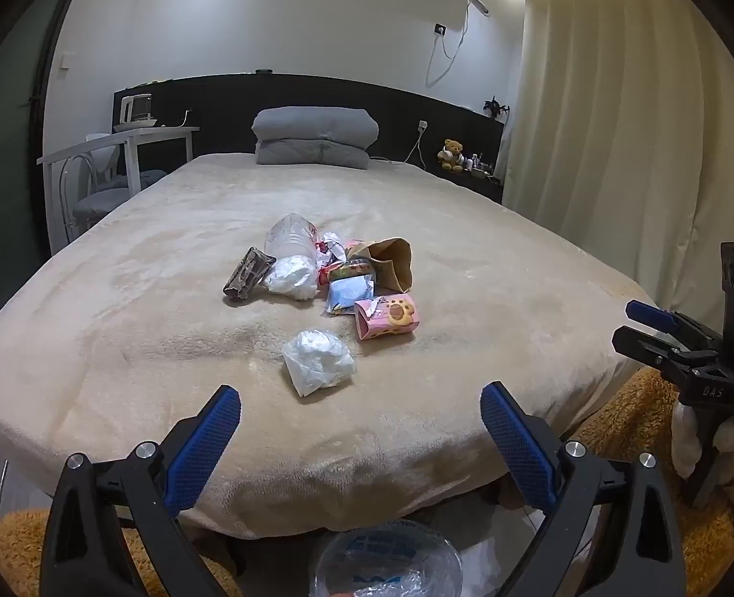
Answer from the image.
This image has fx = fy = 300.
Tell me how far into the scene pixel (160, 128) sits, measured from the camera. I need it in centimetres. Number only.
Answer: 88.7
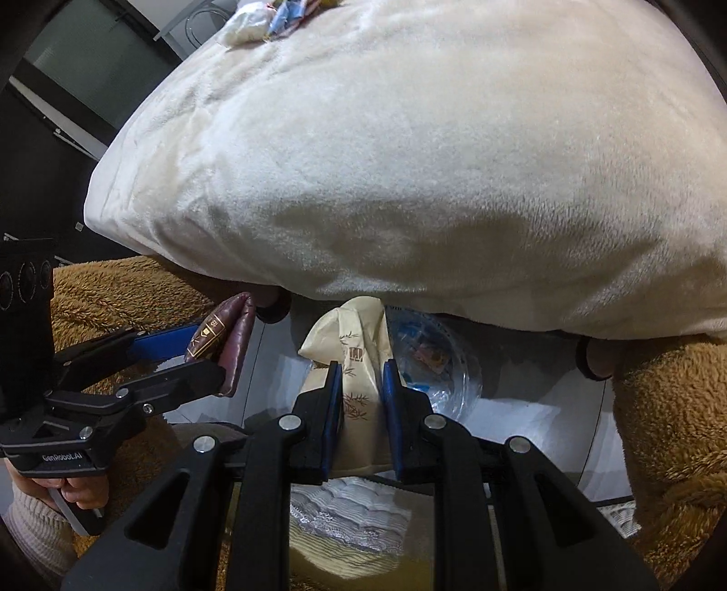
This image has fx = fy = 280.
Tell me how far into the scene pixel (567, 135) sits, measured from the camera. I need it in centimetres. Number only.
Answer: 7.3
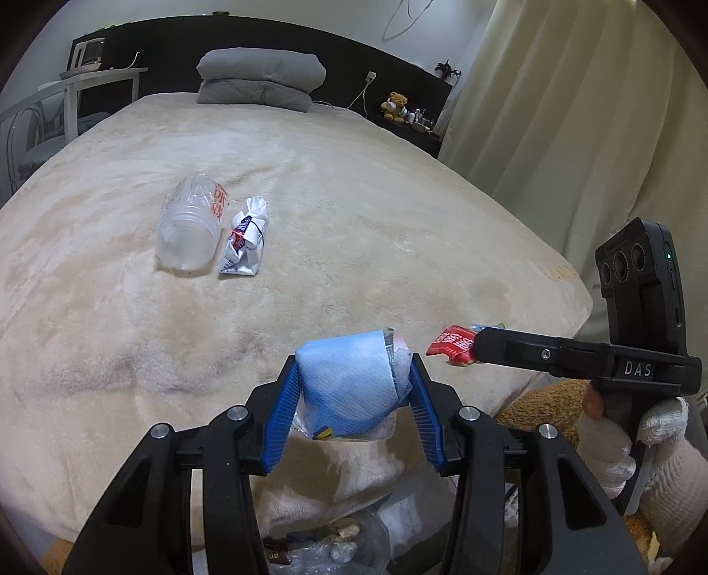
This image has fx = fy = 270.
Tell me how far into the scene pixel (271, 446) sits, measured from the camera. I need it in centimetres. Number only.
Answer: 7.0
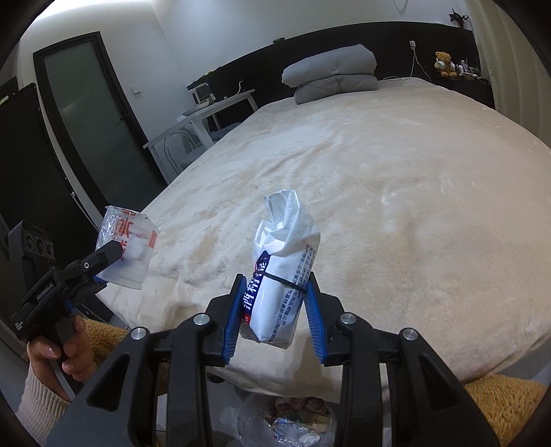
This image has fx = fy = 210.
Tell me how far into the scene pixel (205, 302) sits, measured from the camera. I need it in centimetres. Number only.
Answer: 28.4
